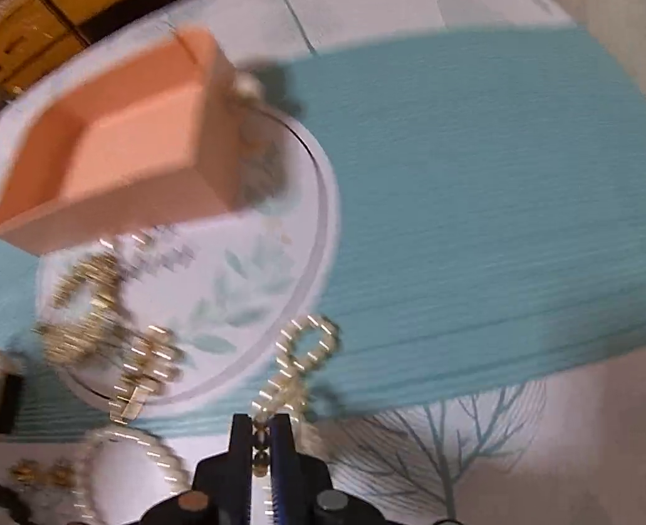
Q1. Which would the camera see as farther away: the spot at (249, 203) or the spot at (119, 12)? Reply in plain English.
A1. Of the pair the spot at (249, 203) and the spot at (119, 12), the one farther out is the spot at (119, 12).

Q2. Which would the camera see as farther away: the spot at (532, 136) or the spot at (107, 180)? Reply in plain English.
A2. Of the pair the spot at (532, 136) and the spot at (107, 180), the one farther out is the spot at (107, 180).

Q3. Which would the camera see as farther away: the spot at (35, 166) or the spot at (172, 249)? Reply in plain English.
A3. Of the pair the spot at (35, 166) and the spot at (172, 249), the one farther out is the spot at (35, 166).

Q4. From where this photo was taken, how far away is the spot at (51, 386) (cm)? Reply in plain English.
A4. Relative to the camera, the spot at (51, 386) sits at a depth of 17.9 centimeters.

